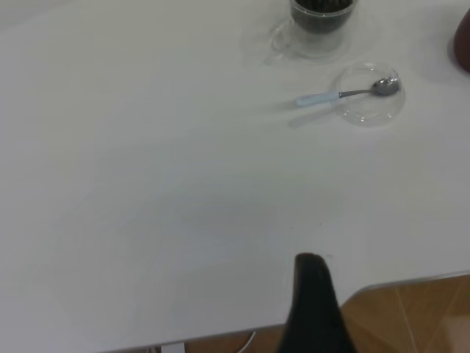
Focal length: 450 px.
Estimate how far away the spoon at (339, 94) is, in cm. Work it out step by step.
Real span ≈ 13.1 cm
Opposite edges: (295, 102), (399, 84)
Span in the image = √((399 - 295)² + (102 - 84)²) = 106 px
Depth = focal length × real span / span in the image = 450 × 13.1 / 106 = 55.6 cm
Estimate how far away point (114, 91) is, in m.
0.576
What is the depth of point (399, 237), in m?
0.483
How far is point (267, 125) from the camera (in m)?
0.548
